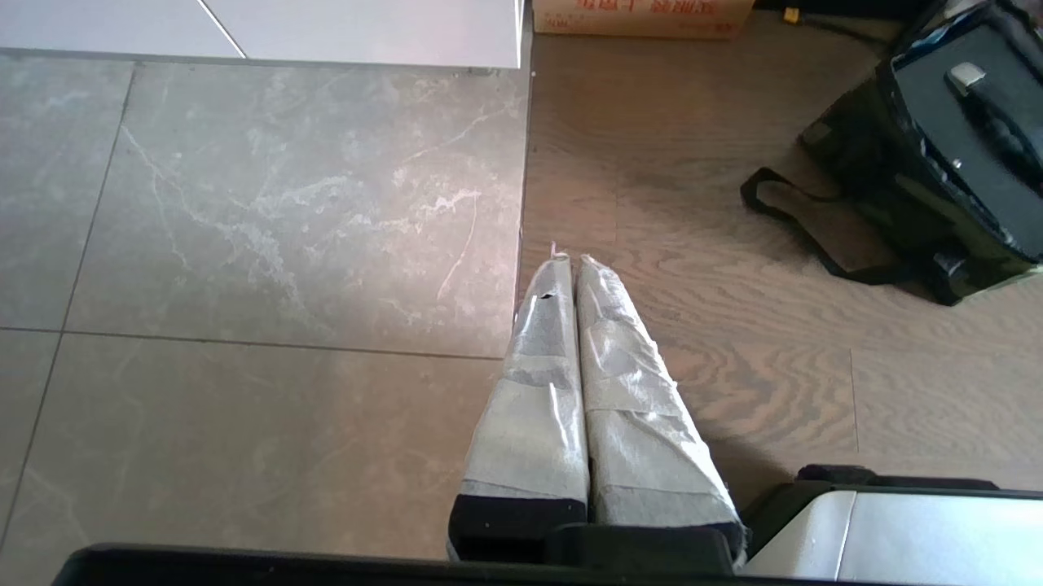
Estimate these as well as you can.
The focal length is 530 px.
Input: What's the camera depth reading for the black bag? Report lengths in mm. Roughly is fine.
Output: Somewhere near 582 mm.
